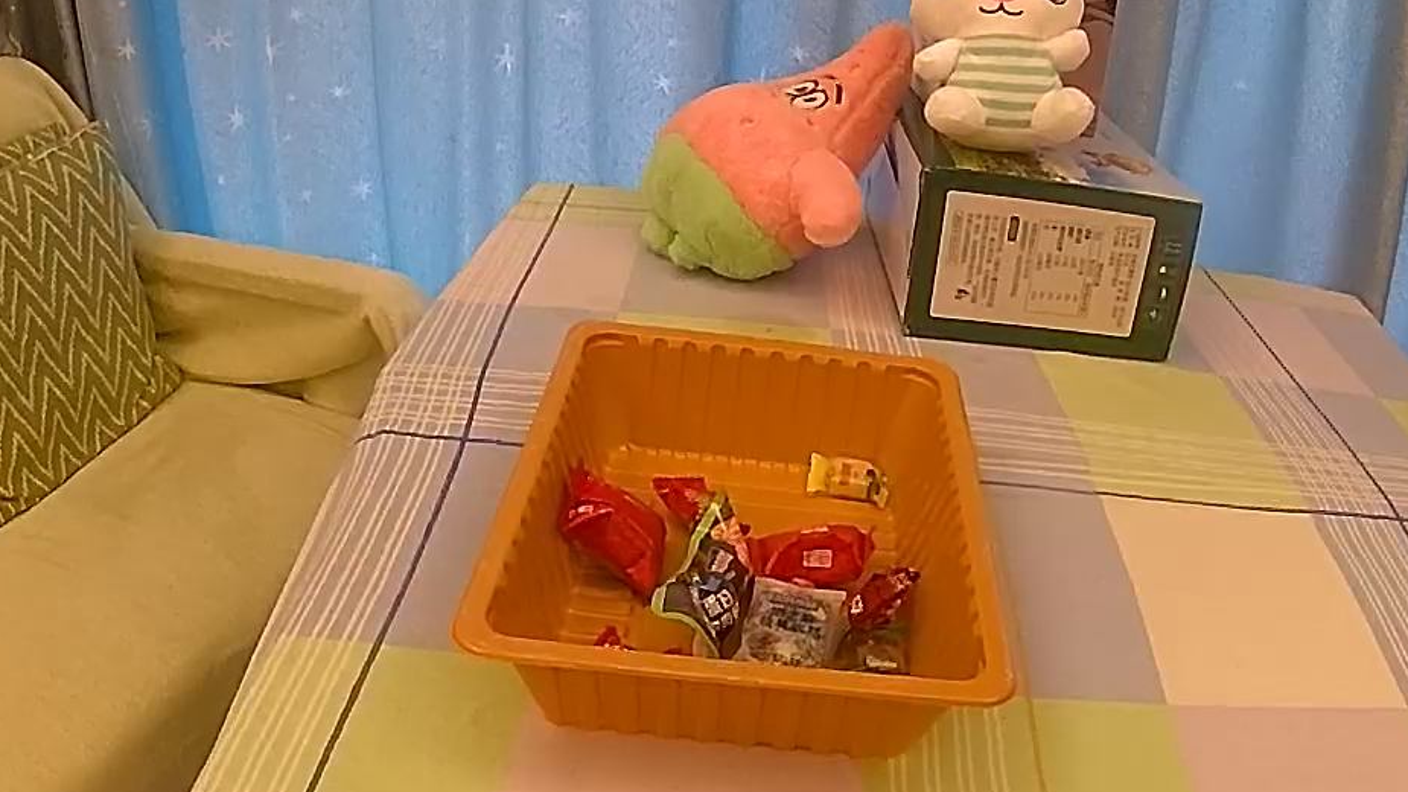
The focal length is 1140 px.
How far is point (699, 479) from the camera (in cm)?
59.6
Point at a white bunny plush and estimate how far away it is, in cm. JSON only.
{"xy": [997, 5], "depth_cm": 69.0}
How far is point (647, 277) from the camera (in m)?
0.833
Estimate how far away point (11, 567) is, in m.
1.017
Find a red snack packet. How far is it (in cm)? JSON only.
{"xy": [828, 555], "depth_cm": 53.8}
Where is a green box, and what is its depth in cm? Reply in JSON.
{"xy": [1064, 245], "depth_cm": 74.1}
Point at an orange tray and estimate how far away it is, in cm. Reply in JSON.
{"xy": [643, 404], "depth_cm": 63.3}
